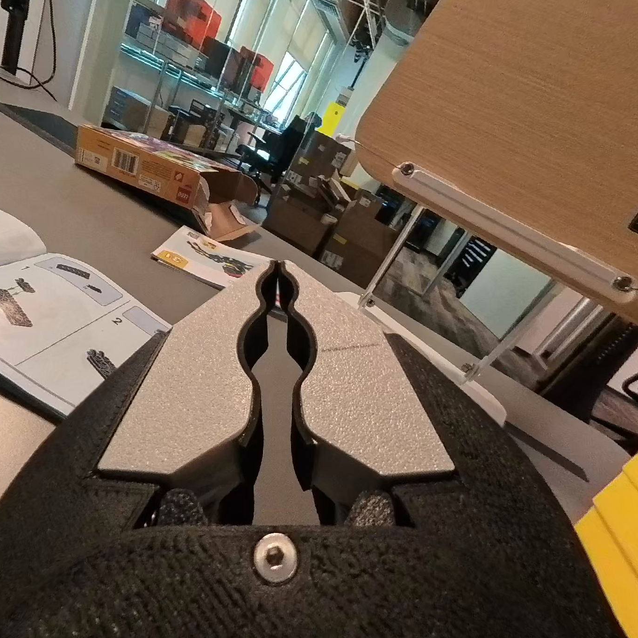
Query: Give the depth of the spot at (215, 231) relative to the camera. I need it in centimetres.
Result: I'd say 44.2 centimetres.
Query: Assess if the wooden board at (558, 92) is at a larger distance from the camera than the spot at (344, 332). Write 1 for yes and 0 for no.
Result: 1
Query: Please tell me the depth of the spot at (565, 138) as seen from the camera. I need it in centimetres.
Result: The camera is 33.9 centimetres from the spot at (565, 138).
Query: In the actual world, the wooden board at (558, 92) is how far from the spot at (215, 231), in centimetres?
Result: Straight line: 36.1 centimetres.
Query: What is the Euclidean distance between the spot at (344, 332) and the spot at (565, 138), in centimetres?
Result: Roughly 35.4 centimetres in a straight line.
